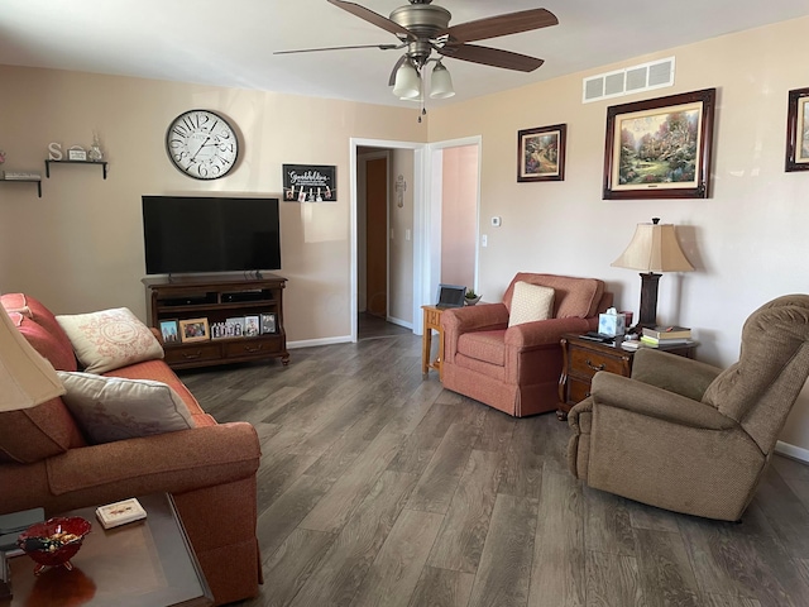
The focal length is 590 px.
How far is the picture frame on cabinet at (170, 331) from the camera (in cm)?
481.6
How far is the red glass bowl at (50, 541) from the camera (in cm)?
136.3
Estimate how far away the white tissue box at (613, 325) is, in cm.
384.4
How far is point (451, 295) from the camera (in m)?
4.988
